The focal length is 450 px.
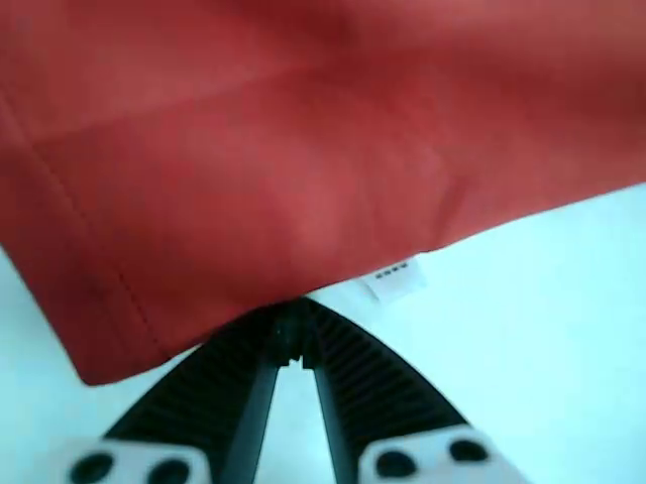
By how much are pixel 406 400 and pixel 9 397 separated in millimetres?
110

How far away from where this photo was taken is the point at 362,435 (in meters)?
0.083

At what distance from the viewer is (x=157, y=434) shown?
84mm

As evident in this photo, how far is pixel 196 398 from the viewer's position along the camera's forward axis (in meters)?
0.092

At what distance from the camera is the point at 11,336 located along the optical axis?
0.119 meters

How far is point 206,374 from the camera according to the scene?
0.325ft

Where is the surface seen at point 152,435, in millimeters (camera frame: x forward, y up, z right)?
(84, -36, -31)

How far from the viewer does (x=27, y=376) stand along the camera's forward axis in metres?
0.124

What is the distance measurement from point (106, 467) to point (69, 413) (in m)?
0.068

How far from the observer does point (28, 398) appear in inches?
5.00

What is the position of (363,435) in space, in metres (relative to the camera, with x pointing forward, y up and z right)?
(0.083, -0.035, 0.007)

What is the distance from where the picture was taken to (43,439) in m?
0.133

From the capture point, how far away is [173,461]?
0.241 ft

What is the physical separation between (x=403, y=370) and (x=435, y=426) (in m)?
0.017

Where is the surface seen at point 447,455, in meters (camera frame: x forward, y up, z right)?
(0.075, -0.035, 0.020)

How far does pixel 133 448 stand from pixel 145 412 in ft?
0.047
